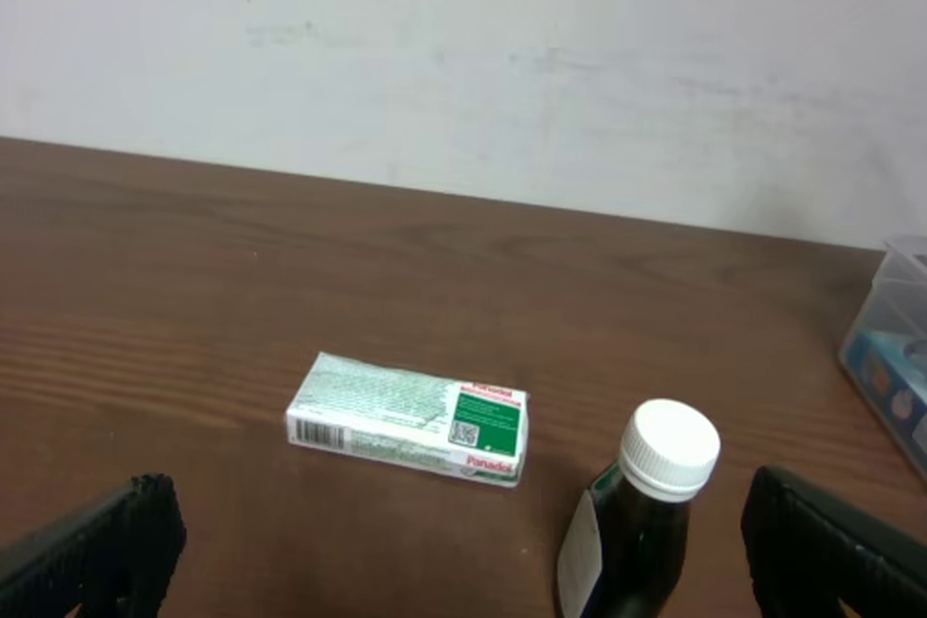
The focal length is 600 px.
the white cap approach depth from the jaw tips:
0.080 m
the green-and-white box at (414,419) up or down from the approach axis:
down
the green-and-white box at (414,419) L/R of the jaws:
left
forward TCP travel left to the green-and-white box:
0.174 m
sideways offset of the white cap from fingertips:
0.073 m right
